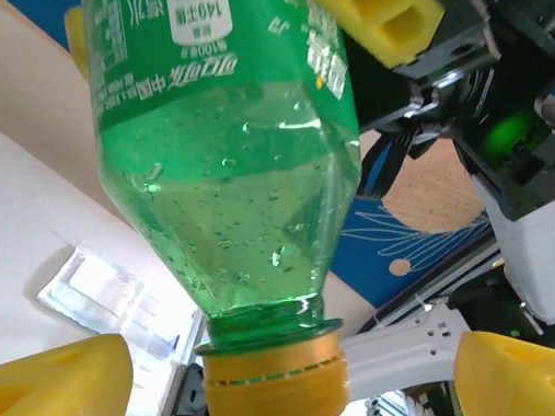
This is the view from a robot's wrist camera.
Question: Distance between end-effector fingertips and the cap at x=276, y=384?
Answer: 1.6 centimeters

